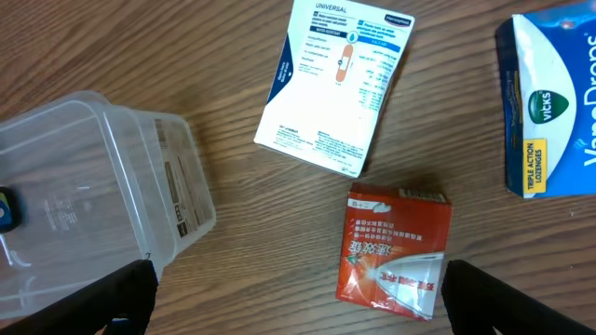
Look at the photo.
how far do I still have to push forward to be even with the container at column 102, row 170

21.1 centimetres

right shift needed to reach the container at column 102, row 170?

no

